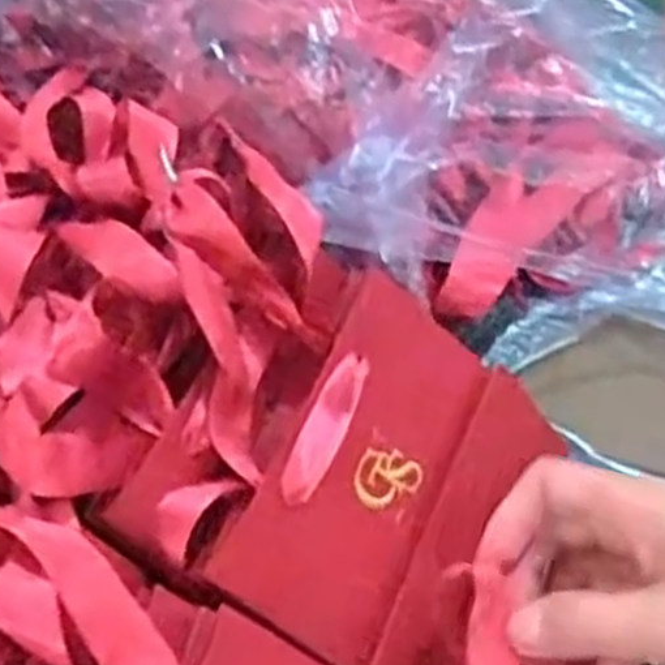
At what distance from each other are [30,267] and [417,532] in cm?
18.1

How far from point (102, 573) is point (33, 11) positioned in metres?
0.299

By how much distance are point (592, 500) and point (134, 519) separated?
0.534ft

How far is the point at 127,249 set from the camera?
15.39 inches

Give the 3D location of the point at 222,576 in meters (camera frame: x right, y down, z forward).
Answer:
(-0.038, 0.084, 0.379)

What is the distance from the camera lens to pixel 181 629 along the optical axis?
0.360 meters

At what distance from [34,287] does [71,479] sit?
84mm

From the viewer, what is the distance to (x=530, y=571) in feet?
1.324

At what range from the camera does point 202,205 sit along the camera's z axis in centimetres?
38.5

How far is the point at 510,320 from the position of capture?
0.511 m

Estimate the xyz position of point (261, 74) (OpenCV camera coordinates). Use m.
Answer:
(-0.034, -0.123, 0.488)

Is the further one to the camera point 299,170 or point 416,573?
point 299,170

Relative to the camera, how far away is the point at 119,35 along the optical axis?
50.4cm

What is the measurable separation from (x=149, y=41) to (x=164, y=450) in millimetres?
215

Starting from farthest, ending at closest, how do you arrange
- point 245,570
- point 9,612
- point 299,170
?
point 299,170 → point 245,570 → point 9,612

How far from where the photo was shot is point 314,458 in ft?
1.314

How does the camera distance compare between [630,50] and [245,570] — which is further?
[630,50]

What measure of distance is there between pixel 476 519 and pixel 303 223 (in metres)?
0.144

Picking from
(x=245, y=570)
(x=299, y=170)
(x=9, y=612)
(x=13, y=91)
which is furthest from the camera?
(x=13, y=91)

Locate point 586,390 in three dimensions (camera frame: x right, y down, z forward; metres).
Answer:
(0.127, 0.029, 0.514)

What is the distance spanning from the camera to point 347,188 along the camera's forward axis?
428 millimetres

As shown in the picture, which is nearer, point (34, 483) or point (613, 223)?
point (34, 483)

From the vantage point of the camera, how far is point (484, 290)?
1.550ft
